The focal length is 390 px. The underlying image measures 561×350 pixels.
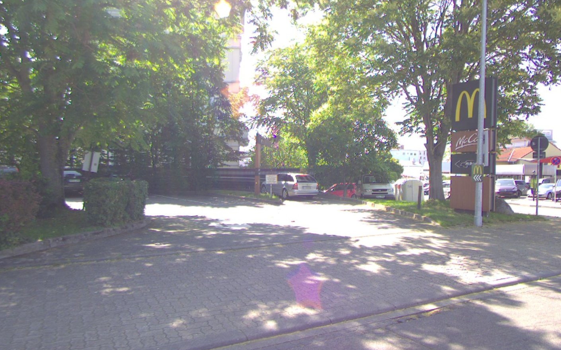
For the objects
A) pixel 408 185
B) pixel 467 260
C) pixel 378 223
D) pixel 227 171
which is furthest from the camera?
pixel 227 171

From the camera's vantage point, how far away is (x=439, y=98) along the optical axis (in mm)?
14864

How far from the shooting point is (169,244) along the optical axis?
23.8ft

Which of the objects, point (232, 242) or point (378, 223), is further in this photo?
point (378, 223)

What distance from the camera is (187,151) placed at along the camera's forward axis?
23.3 meters

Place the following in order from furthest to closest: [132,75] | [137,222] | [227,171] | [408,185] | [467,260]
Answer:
[227,171]
[408,185]
[137,222]
[132,75]
[467,260]

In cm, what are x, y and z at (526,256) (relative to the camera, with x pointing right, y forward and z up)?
(472, 739, -151)

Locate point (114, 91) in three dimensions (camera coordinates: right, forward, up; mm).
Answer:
(-3045, 7307, 1480)

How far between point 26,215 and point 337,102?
12962 millimetres

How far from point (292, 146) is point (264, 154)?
4.01m

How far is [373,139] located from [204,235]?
1729 centimetres

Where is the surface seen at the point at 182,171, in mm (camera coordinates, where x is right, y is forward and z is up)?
(-5964, 23914, 190)

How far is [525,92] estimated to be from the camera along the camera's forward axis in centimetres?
1585

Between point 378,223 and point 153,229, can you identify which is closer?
point 153,229

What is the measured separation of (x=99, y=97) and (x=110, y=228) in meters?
2.72

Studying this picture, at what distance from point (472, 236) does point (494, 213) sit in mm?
4547

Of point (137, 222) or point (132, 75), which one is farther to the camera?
point (137, 222)

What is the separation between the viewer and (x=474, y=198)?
11372mm

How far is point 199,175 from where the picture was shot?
2372 cm

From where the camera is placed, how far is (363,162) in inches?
850

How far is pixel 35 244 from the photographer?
677cm

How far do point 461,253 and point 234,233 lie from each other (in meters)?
4.77

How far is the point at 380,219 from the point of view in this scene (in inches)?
461
